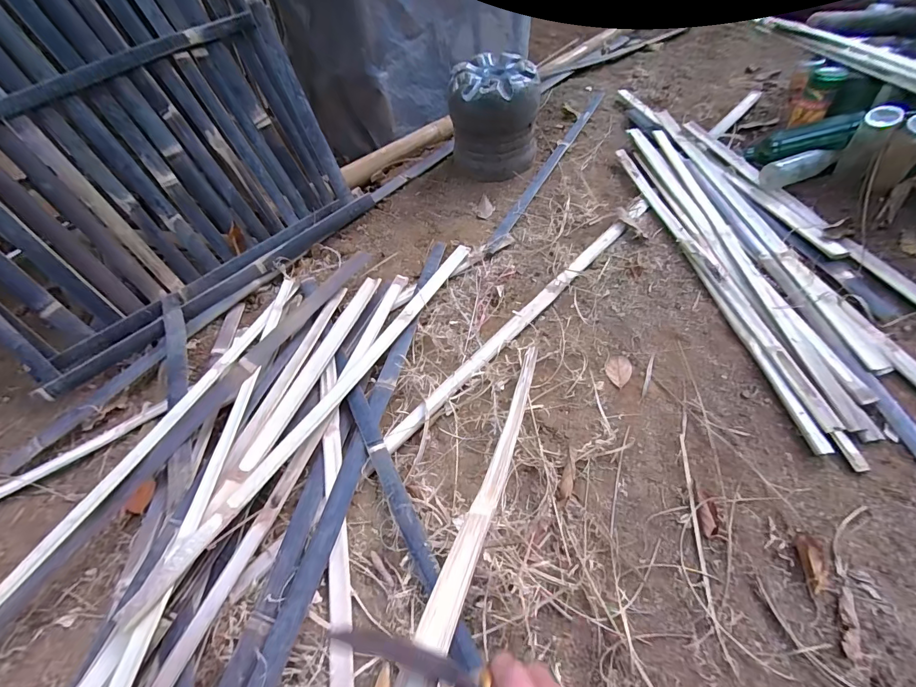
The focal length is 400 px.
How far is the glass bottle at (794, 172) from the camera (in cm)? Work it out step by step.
Edges: (758, 181), (838, 155)
Real size ~ 19.9 cm
Size in the image = sqrt((838 - 758)**2 + (181 - 155)**2) = 84 px
Distance from the camera = focal length * real size / size in the image = 400 * 19.9 / 84 = 94.8 cm
